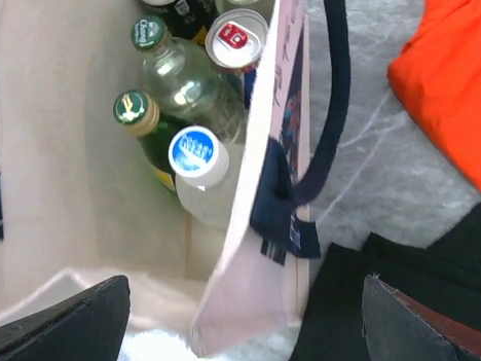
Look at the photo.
Would panning the wrist camera slightly right bring the canvas bag at <49, 205> nearer the image centre?
No.

If the gripper moves left in the camera's view, relative to the beverage bottle at <139, 114> is it heading toward it or away from it?
Toward it.

